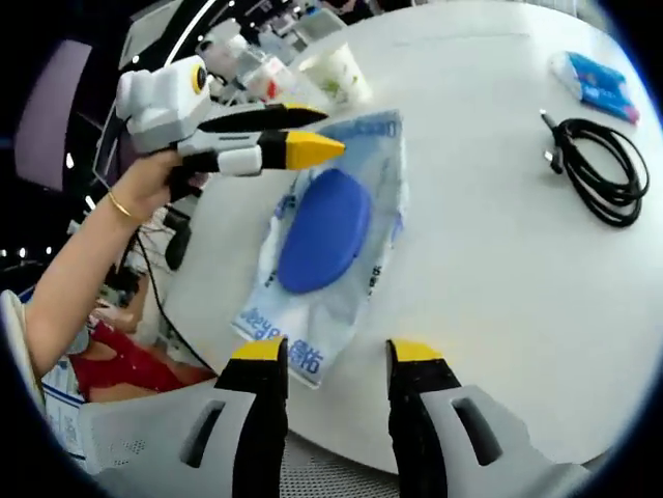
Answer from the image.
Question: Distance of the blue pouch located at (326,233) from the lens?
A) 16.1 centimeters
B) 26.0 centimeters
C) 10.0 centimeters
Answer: A) 16.1 centimeters

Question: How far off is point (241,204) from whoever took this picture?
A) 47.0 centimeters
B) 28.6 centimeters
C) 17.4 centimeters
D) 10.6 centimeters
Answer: B) 28.6 centimeters

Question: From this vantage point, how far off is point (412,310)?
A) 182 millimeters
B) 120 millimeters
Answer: B) 120 millimeters

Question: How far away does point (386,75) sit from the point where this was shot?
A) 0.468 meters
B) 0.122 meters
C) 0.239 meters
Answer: C) 0.239 meters

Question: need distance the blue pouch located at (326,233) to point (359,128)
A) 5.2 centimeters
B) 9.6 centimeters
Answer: B) 9.6 centimeters

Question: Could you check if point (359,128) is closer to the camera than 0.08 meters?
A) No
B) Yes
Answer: A) No

